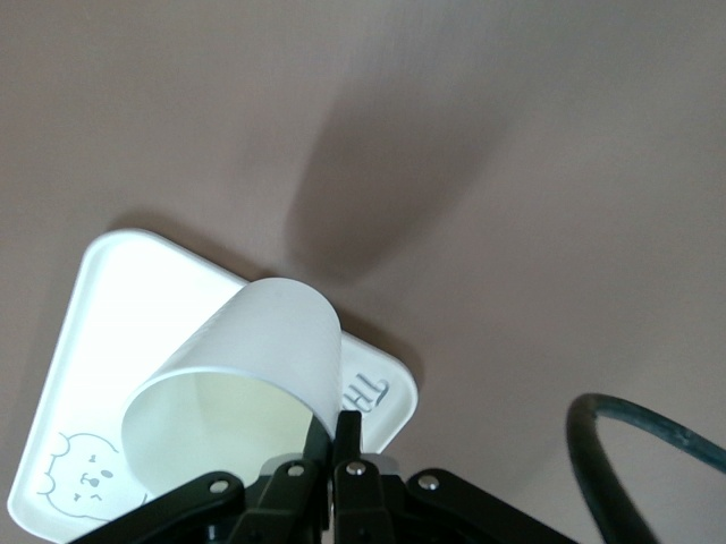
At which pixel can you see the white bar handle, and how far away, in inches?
No white bar handle visible.
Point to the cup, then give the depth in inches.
[244, 363], 5.2 in
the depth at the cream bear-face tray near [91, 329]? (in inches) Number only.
11.2
